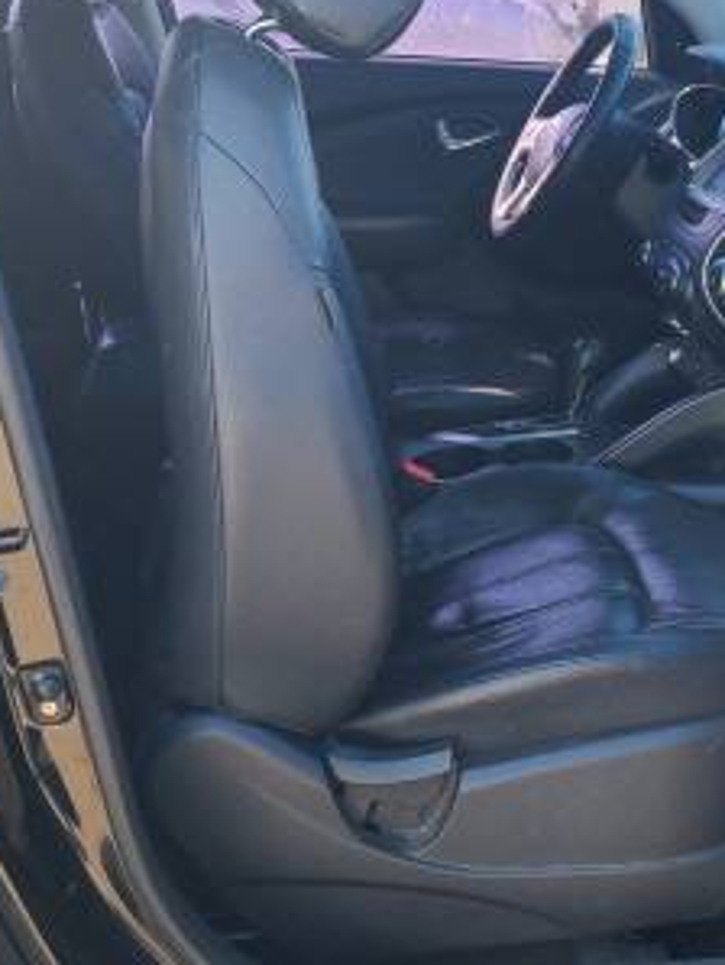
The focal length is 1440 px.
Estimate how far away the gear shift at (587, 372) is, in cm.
200.4
